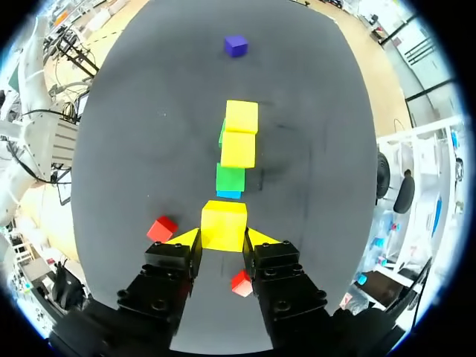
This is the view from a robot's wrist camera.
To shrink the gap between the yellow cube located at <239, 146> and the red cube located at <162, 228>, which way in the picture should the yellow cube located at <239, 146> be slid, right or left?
Left.
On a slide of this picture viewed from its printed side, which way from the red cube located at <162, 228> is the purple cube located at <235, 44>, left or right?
Right.
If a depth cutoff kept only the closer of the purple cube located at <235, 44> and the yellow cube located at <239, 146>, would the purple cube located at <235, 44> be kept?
No.
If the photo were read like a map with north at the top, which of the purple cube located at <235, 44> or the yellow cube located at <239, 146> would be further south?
The yellow cube.
